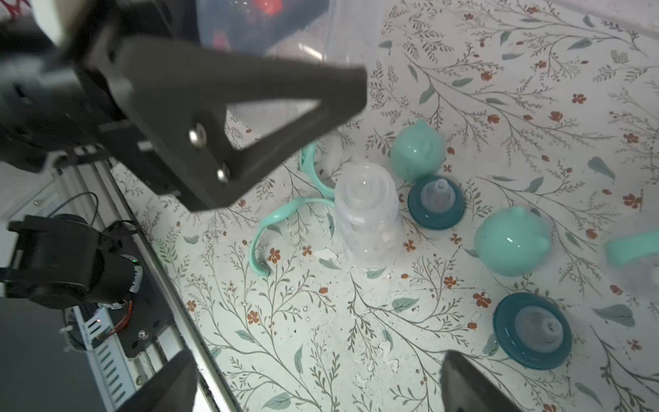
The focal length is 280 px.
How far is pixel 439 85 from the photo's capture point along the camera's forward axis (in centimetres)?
44.6

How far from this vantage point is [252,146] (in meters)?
0.117

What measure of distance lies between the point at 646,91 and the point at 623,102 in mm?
32

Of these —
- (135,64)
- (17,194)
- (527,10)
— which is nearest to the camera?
(135,64)

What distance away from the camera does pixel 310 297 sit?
35.6cm

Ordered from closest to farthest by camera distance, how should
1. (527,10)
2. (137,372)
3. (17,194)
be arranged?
(137,372) < (527,10) < (17,194)

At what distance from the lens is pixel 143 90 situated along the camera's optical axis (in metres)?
0.076

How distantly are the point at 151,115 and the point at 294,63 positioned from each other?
0.047m

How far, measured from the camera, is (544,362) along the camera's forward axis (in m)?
0.276

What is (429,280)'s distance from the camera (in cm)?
33.9

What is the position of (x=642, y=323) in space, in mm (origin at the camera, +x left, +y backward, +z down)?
(-308, -290, 108)

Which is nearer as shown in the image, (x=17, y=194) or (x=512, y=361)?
(x=512, y=361)

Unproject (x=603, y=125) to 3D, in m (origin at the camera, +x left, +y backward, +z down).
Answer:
(-0.349, -0.375, -0.096)

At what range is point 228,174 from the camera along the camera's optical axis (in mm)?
112

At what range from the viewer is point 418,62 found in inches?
18.60

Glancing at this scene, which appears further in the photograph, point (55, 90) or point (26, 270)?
point (26, 270)

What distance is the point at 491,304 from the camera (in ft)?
1.044

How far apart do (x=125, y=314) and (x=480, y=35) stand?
0.665 metres

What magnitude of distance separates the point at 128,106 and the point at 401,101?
1.399 feet

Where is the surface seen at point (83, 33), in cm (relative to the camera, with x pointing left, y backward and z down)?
(8.6, -9.6, -5.6)

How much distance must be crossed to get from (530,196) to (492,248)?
0.100 meters

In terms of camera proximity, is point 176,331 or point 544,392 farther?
point 176,331
